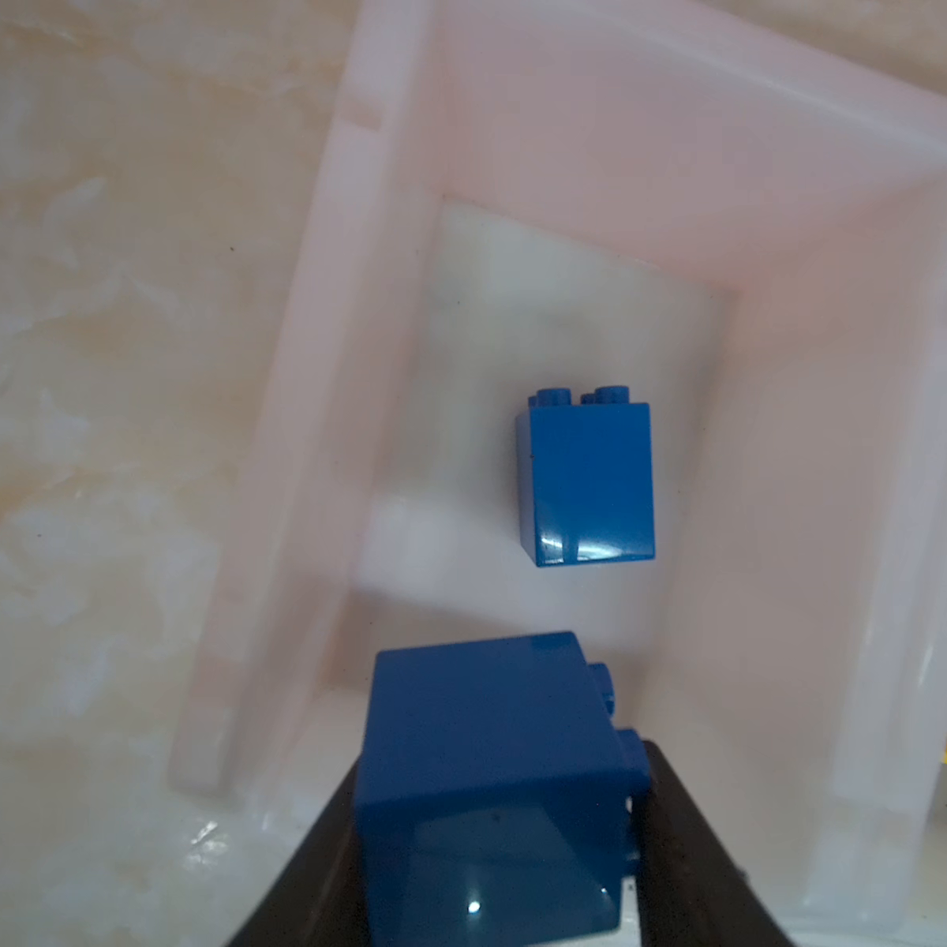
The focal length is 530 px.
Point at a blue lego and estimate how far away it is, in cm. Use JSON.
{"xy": [501, 771], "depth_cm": 7.0}
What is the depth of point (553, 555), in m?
0.136
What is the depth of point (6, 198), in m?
0.151
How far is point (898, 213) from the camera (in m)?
0.109
